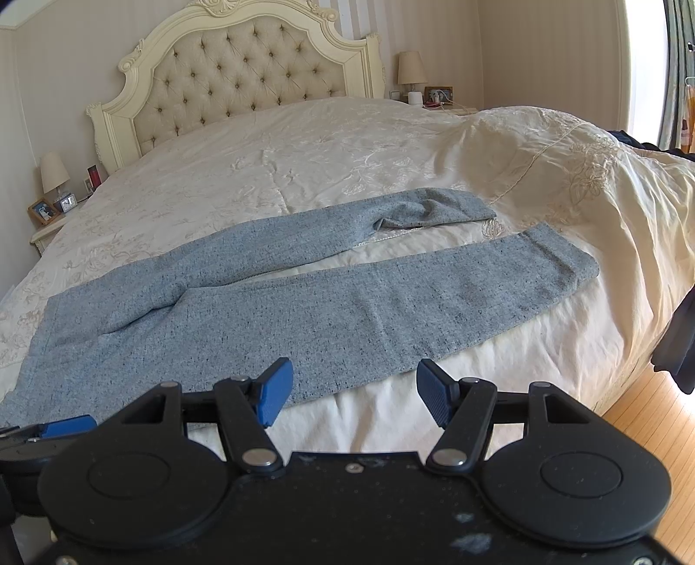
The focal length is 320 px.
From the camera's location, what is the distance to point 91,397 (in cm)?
26.6

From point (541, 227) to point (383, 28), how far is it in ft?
6.878

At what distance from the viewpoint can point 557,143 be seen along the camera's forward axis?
1.693 ft

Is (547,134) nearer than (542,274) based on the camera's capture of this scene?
No

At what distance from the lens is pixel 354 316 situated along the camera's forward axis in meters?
0.359

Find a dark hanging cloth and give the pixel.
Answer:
(678, 348)

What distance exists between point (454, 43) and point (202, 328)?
8.512 ft

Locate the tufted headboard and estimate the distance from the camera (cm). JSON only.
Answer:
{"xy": [243, 83], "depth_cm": 157.3}

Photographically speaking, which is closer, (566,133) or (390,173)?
(566,133)

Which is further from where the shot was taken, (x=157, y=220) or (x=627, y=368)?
(x=157, y=220)

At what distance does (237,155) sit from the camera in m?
1.143

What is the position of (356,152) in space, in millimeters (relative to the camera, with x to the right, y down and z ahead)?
(2, -382, 879)

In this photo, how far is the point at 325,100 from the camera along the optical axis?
1.597 meters

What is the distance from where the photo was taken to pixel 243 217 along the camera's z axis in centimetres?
60.6

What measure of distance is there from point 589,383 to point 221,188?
889mm

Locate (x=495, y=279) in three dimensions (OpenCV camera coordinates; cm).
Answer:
(17.3, -0.8, 37.9)

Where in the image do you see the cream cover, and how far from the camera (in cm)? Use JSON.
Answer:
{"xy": [587, 174], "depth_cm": 41.9}

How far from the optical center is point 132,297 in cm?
39.2

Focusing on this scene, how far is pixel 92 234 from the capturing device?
0.714m

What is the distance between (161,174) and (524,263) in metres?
1.384
